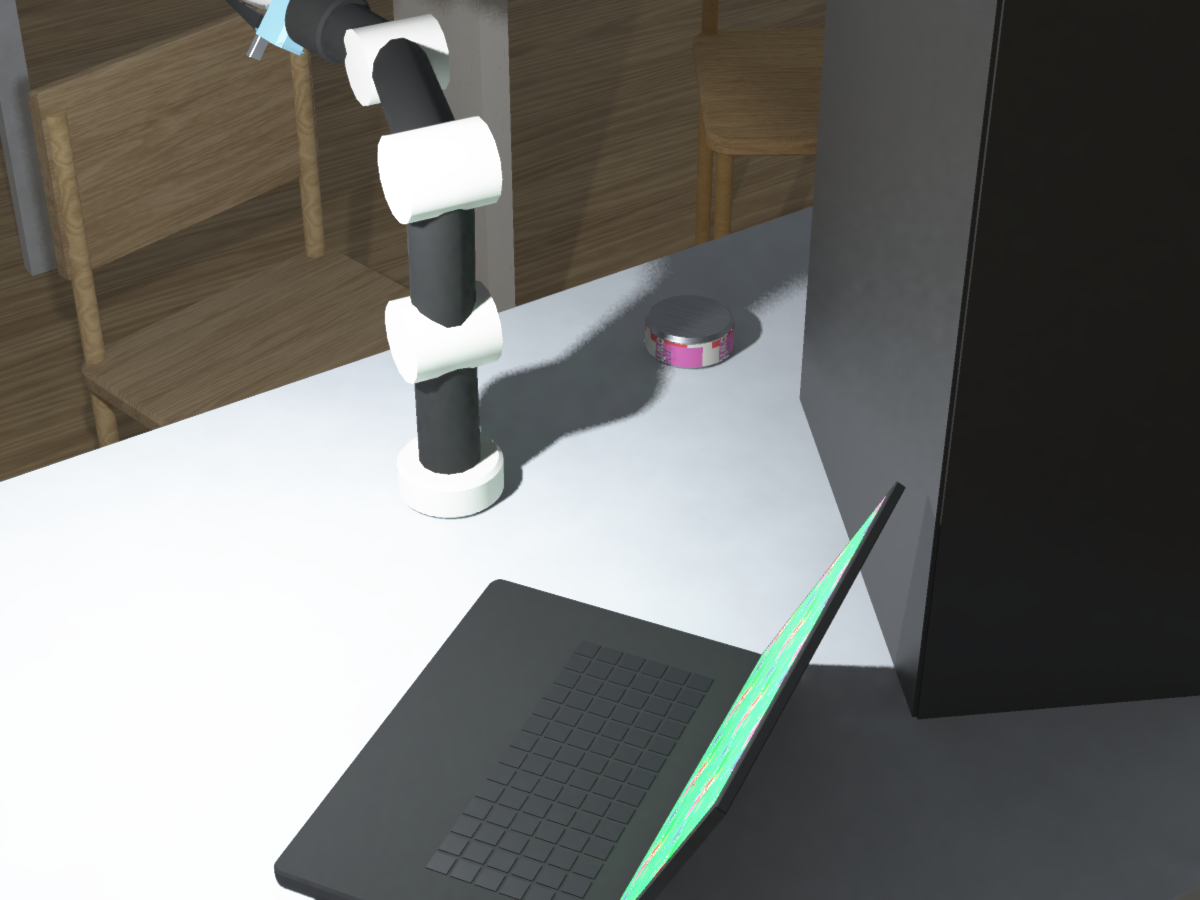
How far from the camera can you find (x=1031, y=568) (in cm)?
153.2

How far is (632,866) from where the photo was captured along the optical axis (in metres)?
1.469

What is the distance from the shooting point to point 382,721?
160.4 centimetres

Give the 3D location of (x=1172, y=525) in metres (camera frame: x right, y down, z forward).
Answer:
(0.413, 0.055, 1.524)

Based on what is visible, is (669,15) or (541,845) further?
(669,15)

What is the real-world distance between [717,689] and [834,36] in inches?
21.08

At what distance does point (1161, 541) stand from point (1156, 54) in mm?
393

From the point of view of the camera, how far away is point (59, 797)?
5.048 ft

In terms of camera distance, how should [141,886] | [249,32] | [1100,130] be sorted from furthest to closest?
[249,32] → [141,886] → [1100,130]

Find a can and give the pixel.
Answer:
(689, 332)

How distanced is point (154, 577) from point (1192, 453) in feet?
2.733

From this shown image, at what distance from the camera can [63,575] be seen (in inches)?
68.75

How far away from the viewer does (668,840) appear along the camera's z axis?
1379mm

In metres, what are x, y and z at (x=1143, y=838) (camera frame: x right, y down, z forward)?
(0.388, 0.277, 1.507)

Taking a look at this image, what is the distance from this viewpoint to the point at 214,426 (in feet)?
6.300

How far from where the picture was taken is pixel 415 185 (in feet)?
5.282

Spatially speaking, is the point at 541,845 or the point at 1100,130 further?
the point at 541,845

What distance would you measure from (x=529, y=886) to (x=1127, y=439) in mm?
518
